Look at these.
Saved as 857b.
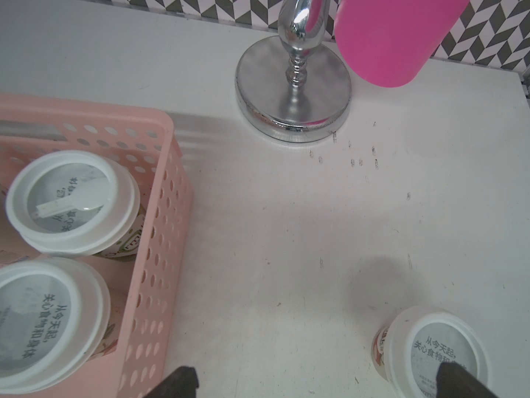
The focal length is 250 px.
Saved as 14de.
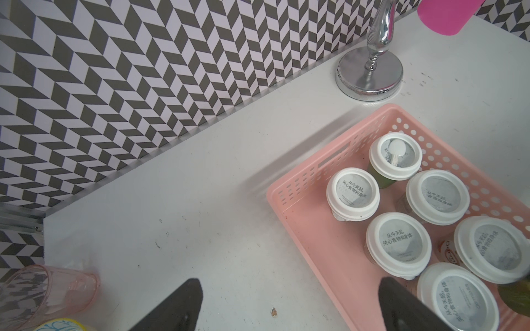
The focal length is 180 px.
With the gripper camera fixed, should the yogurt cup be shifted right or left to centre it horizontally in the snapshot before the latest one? right
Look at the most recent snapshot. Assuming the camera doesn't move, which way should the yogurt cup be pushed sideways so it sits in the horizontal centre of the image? left
